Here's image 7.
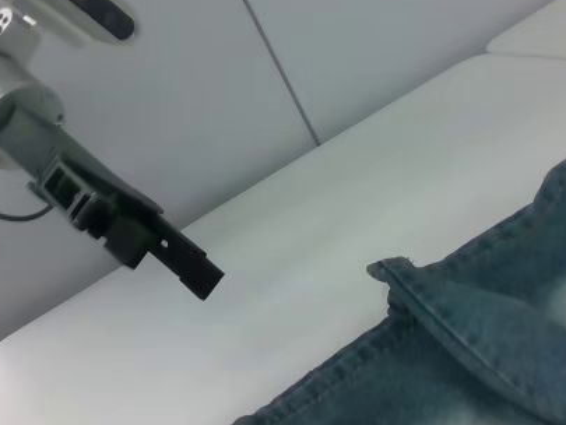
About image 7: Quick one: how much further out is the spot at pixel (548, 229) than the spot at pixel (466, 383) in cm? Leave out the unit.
7.9

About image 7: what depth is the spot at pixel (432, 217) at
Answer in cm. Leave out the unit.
62.3

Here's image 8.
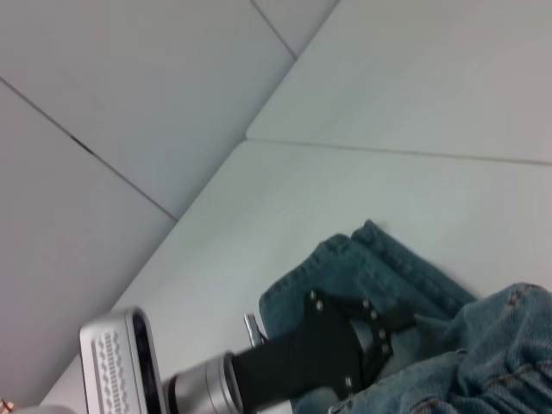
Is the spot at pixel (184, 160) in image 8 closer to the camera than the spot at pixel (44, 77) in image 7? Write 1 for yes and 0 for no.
0

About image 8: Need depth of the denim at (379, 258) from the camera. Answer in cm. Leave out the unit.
55.1

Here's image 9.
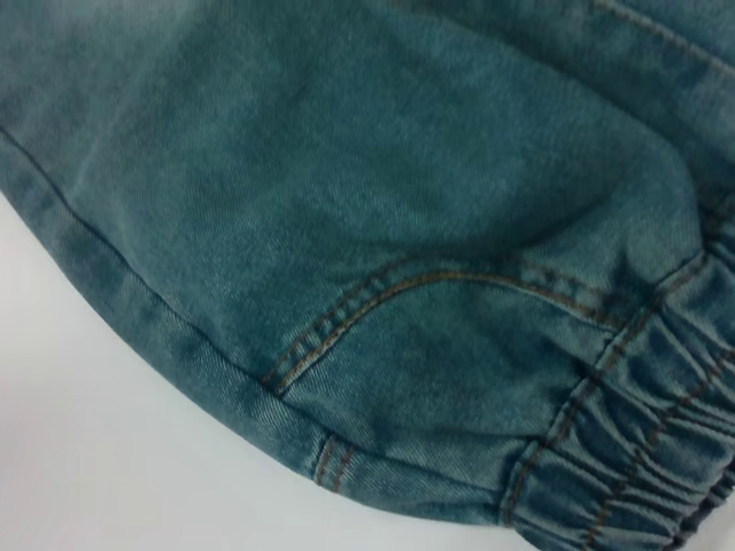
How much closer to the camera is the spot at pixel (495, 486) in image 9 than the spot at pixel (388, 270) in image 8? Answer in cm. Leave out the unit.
32.4

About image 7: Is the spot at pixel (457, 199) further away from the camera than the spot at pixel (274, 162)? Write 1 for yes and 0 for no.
0

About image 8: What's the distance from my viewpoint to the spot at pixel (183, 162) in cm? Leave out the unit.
92.5

